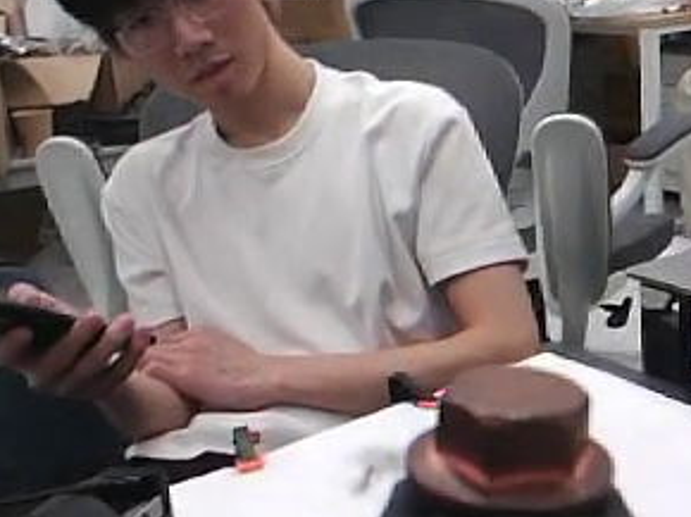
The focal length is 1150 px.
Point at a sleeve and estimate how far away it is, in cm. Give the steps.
Location: (146, 282)
Edge pixels: (119, 172), (157, 325)
Apparent span = sqrt((157 - 119)^2 + (325 - 172)^2) = 158 px
Real span: about 16.5 cm
Distance from the camera = focal length * real span / apparent span = 1150 * 16.5 / 158 = 120.1 cm
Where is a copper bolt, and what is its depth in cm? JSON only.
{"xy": [506, 449], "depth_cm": 10.2}
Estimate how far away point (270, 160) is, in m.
1.09
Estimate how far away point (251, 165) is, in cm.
109.8
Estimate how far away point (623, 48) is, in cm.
389.4
